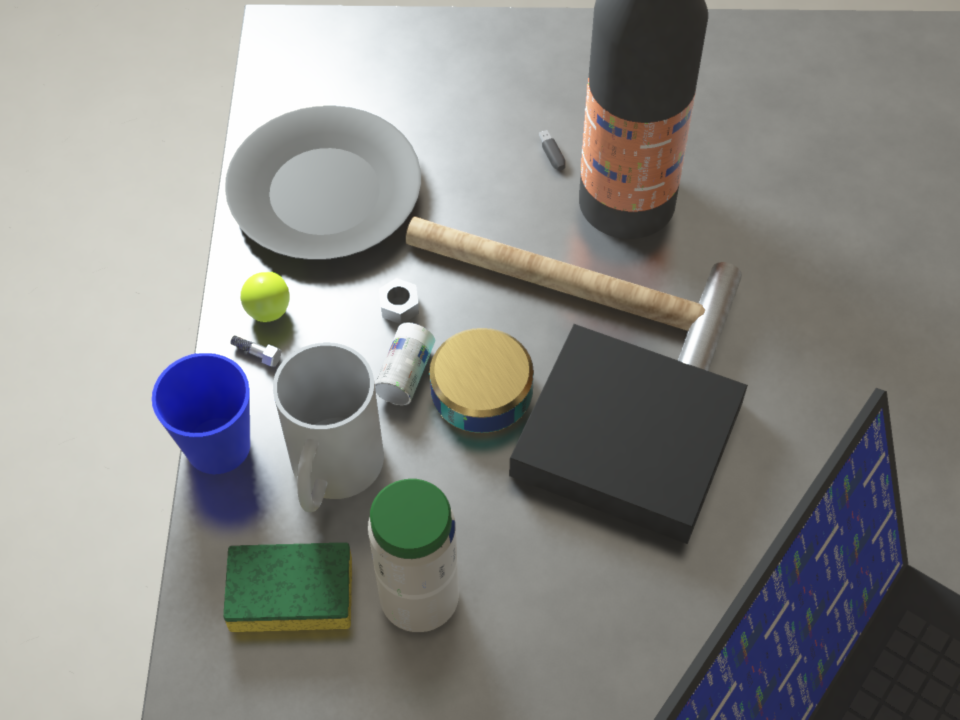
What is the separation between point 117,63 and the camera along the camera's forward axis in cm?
239.2

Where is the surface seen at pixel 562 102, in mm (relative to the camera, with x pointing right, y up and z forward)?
(78, 244, 1376)

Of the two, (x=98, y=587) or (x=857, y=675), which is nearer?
(x=857, y=675)

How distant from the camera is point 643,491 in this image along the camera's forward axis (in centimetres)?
112.3

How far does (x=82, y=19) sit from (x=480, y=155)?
1.346m

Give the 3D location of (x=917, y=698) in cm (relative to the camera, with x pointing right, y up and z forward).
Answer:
(31.8, -24.6, 105.6)

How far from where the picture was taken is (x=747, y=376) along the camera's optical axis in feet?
3.985

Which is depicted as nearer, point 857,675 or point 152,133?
point 857,675

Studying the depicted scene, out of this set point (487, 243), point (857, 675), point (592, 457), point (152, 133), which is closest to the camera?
point (857, 675)

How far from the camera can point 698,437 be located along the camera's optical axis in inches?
45.20

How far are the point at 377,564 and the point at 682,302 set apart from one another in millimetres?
372

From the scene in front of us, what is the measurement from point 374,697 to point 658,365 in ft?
1.148

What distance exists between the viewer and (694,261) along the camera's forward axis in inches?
50.29

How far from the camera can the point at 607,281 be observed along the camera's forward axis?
4.054ft

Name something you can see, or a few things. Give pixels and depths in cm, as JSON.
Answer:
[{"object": "plug", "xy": [552, 151], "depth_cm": 133.0}, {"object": "box", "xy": [628, 432], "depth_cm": 115.1}]

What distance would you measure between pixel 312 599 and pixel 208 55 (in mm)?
1518

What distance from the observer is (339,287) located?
1.265 metres

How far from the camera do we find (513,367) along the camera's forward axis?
3.871 feet
